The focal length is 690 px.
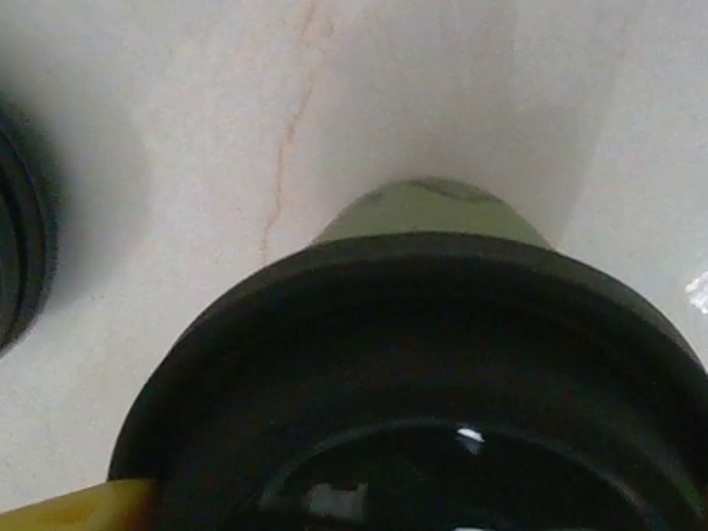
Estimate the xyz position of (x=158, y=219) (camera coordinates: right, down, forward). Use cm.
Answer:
(-5.5, -1.3, 20.3)

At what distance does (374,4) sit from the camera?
17.5 cm

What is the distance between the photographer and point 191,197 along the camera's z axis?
199mm

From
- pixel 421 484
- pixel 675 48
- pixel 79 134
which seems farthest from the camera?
pixel 79 134

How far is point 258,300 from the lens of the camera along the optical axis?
0.088m

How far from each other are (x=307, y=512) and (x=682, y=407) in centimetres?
5.0

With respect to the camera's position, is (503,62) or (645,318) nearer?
(645,318)

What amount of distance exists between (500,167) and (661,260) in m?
0.053

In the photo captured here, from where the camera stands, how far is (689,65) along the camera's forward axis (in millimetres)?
169

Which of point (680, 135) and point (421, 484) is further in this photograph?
point (680, 135)

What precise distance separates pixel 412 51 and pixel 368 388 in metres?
0.124

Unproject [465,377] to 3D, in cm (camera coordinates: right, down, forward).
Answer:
(1.2, 1.2, 7.5)

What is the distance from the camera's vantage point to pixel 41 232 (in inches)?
7.16

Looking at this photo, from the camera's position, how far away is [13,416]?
0.762 ft

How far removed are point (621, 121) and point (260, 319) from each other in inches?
5.03

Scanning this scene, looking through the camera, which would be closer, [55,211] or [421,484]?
[421,484]

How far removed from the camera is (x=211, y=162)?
0.195 m

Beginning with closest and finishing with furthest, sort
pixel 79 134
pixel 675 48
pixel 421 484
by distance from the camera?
pixel 421 484
pixel 675 48
pixel 79 134

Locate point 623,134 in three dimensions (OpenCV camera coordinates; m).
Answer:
(0.071, -0.035, 0.177)

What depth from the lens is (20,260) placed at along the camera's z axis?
17.5 centimetres

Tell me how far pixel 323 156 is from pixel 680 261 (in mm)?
104

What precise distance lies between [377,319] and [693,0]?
0.441 feet

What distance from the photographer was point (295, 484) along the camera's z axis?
0.260 ft
